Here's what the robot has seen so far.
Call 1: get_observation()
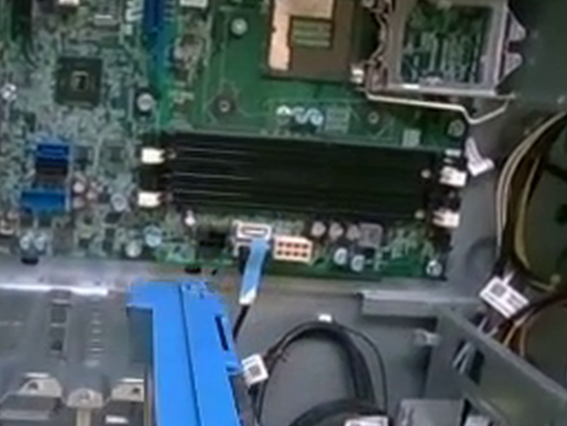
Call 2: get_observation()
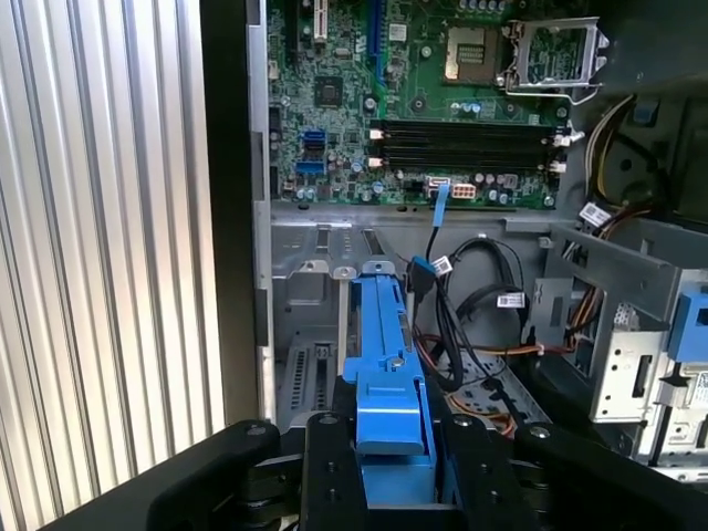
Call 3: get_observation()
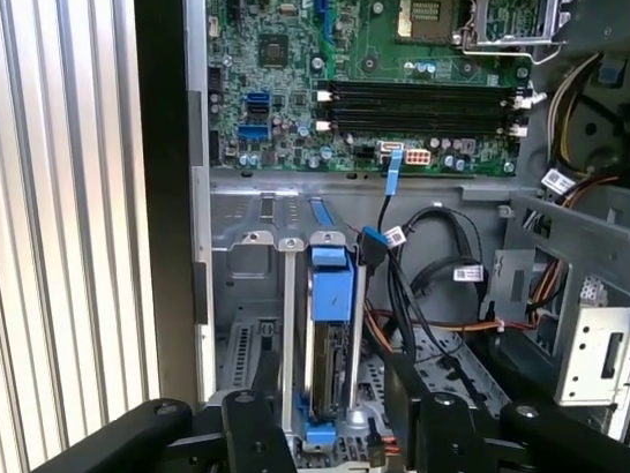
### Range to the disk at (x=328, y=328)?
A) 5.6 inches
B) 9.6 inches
B

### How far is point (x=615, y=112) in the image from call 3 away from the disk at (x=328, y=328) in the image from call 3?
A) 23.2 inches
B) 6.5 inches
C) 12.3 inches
C

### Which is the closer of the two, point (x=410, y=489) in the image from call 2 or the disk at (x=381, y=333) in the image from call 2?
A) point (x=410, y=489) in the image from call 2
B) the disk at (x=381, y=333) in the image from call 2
A

